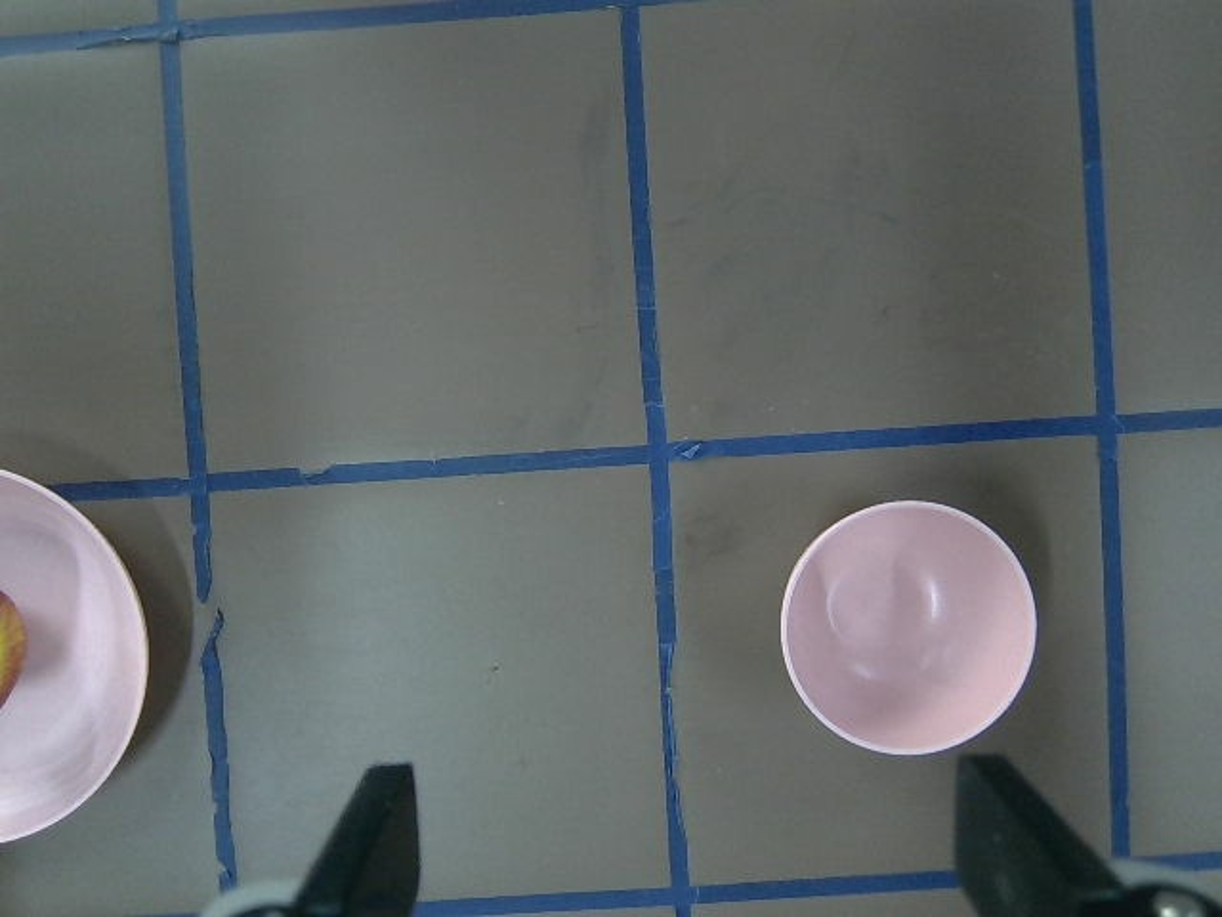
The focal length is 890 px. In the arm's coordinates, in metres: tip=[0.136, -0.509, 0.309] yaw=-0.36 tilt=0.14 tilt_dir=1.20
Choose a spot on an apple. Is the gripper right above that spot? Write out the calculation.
Apple: at (10, 621)
Where the gripper would land: (644, 589)
Offset right in the picture ~ -0.322 m
Offset up in the picture ~ -0.007 m
Picture right, in the arm's axes = (cos(yaw), sin(yaw)) = (cos(-0.36), sin(-0.36)) = (0.936, -0.352)
Picture up, in the arm's axes = (-sin(yaw), cos(yaw)) = (0.352, 0.936)
Move = offset right * picture right + offset up * picture up = -0.322 * (0.936, -0.352) + (-0.007) * (0.352, 0.936) = (-0.304, 0.107) m
Target = tip + move = (0.136, -0.509) + (-0.304, 0.107) = (-0.168, -0.402) m
Distance to move = sqrt((-0.304)**2 + 0.107**2) = 0.322 m
Lined up (within 0.02 m)? 0.322 >= 0.02, so no
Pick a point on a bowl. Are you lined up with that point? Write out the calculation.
Bowl: at (909, 602)
Where the gripper would land: (644, 589)
Offset right in the picture ~ 0.137 m
Offset up in the picture ~ -0.009 m
Picture right, in the arm's axes = (cos(yaw), sin(yaw)) = (cos(-0.36), sin(-0.36)) = (0.936, -0.352)
Picture up, in the arm's axes = (-sin(yaw), cos(yaw)) = (0.352, 0.936)
Move = offset right * picture right + offset up * picture up = 0.137 * (0.936, -0.352) + (-0.009) * (0.352, 0.936) = (0.125, -0.057) m
Target = tip + move = (0.136, -0.509) + (0.125, -0.057) = (0.261, -0.566) m
Distance to move = sqrt(0.125**2 + (-0.057)**2) = 0.137 m
Lined up (within 0.02 m)? 0.137 >= 0.02, so no
